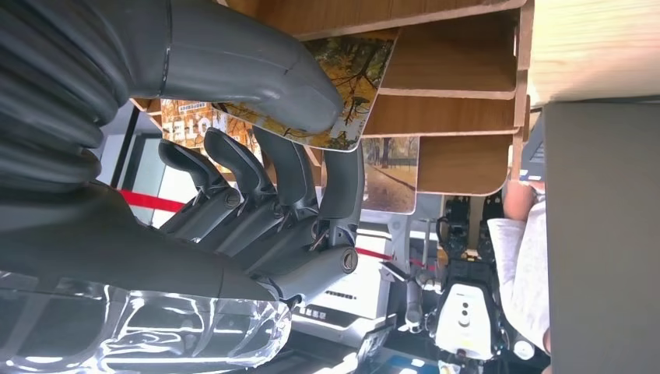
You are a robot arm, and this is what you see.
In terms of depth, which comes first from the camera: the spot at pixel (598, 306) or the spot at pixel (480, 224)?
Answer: the spot at pixel (598, 306)
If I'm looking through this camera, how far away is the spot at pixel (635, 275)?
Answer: 22.3 cm
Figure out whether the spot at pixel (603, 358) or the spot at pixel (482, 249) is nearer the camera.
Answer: the spot at pixel (603, 358)
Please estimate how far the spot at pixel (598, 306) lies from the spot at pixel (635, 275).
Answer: 3.5 cm
